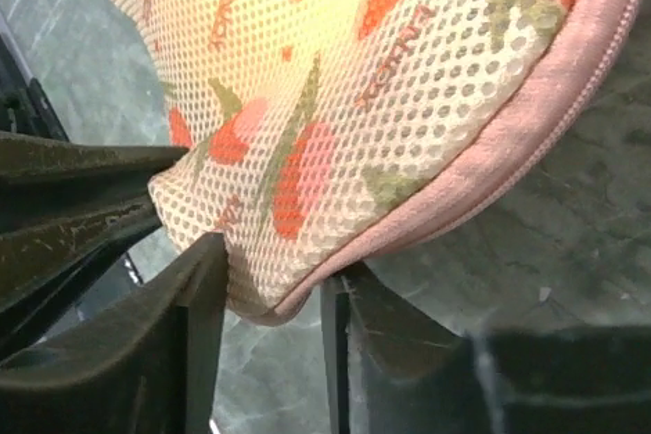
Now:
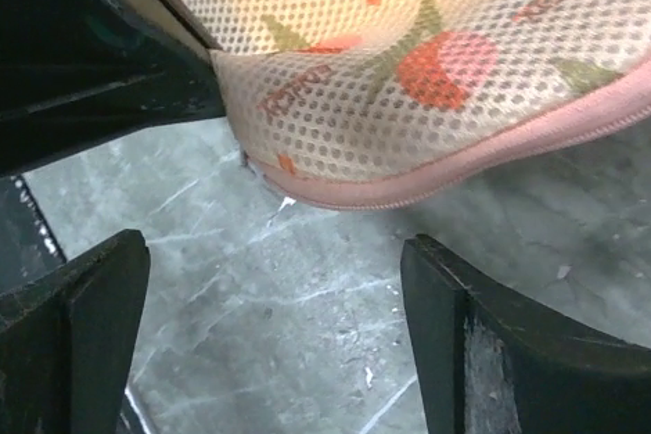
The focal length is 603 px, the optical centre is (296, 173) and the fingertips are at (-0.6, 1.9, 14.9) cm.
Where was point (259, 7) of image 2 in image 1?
[206, 71]
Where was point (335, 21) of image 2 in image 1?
[262, 79]
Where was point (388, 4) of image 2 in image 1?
[296, 60]
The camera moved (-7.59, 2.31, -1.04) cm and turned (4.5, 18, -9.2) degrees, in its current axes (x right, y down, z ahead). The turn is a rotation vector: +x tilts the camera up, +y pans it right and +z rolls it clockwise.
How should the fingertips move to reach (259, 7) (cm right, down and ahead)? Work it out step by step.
Same point in image 1: (206, 71)
Lens distortion: small
With the camera's turn undone = (206, 71) rotated by (-4.5, -18, 9.2) degrees = (15, 81)
Disparity in x = 15 - 259 = -244 px
Pixels from centre = 15 - 296 = -281 px
Depth = (focal length * move right - pixels from centre * move ahead) / disparity = (603 * (-7.59) - (-281) * (-1.04)) / (-244) = (-4576.77 - 292.24) / (-244) = -4869.01 / (-244) = 20.0 cm
Right of the camera = (x - centre x) * depth / focal length = (259 - 296) * 20.0 / 603 = -1.2 cm
Down from the camera = (y - centre y) * depth / focal length = (7 - 173) * 20.0 / 603 = -5.5 cm
Offset = (right, down, depth) - fingertips = (-1.2, -5.5, 20.0) - (-0.6, 1.9, 14.9) = (-0.6, -7.4, 5.1) cm
If I closed now, would that point be between the fingertips? no
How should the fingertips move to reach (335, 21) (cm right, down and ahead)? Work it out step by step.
Same point in image 1: (262, 79)
Lens distortion: small
With the camera's turn undone = (262, 79) rotated by (-4.5, -18, 9.2) degrees = (77, 102)
Disparity in x = 77 - 335 = -258 px
Pixels from centre = 77 - 296 = -219 px
Depth = (focal length * move right - pixels from centre * move ahead) / disparity = (603 * (-7.59) - (-219) * (-1.04)) / (-258) = (-4576.77 - 227.76) / (-258) = -4804.53 / (-258) = 18.6 cm
Right of the camera = (x - centre x) * depth / focal length = (335 - 296) * 18.6 / 603 = 1.2 cm
Down from the camera = (y - centre y) * depth / focal length = (21 - 173) * 18.6 / 603 = -4.7 cm
Offset = (right, down, depth) - fingertips = (1.2, -4.7, 18.6) - (-0.6, 1.9, 14.9) = (1.8, -6.6, 3.7) cm
If I closed now, would that point be between the fingertips? no
